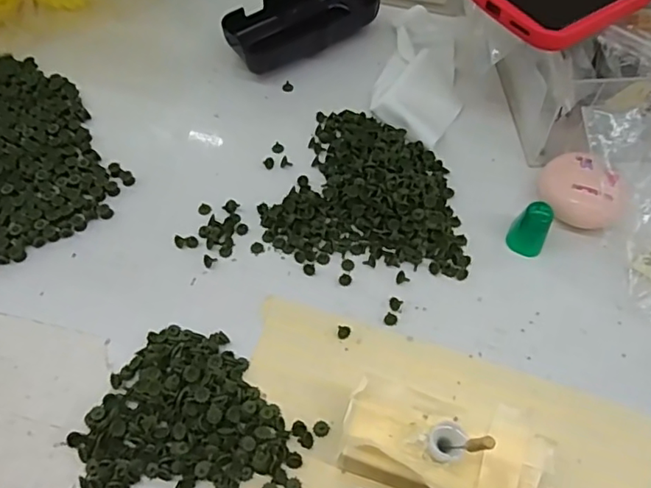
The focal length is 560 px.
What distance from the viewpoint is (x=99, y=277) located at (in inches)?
11.95

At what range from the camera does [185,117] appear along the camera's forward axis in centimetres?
36.5

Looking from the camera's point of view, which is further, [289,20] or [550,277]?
[289,20]

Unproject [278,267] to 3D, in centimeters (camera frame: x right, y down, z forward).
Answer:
(-2.6, 1.3, 30.6)

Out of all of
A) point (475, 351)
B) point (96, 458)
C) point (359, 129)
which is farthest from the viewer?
point (359, 129)

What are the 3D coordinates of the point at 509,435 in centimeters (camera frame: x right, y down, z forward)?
(7.6, 7.9, 22.7)

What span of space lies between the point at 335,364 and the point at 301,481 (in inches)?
2.23

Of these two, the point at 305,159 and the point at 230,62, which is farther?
the point at 230,62

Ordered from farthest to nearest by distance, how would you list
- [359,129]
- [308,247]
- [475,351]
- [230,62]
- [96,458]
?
[230,62] > [359,129] > [308,247] > [475,351] > [96,458]

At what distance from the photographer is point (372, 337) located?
0.285 meters

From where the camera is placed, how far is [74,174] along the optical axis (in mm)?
332

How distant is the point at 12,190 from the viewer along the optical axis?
0.325 metres

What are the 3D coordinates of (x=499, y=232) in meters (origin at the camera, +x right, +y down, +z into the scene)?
(0.100, -0.007, 0.318)

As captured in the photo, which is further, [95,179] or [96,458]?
[95,179]

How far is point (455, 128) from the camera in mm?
357

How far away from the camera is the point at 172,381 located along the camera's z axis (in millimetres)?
264

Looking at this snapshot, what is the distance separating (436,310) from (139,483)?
164 millimetres

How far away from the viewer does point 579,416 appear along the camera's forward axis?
26.3 centimetres

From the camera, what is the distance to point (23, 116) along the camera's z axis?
0.356 m

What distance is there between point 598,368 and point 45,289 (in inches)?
11.42

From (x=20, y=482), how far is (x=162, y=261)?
12.0 centimetres

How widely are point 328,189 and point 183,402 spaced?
140 mm
